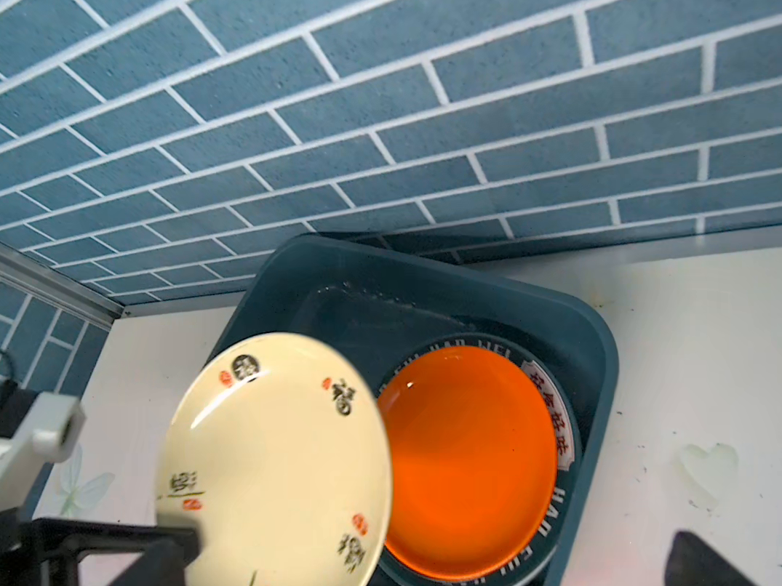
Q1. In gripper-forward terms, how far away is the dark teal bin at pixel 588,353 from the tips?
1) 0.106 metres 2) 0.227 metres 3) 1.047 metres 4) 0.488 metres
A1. 2

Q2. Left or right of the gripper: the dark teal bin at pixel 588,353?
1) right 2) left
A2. 1

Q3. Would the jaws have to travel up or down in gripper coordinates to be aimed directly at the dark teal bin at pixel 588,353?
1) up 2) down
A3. 2

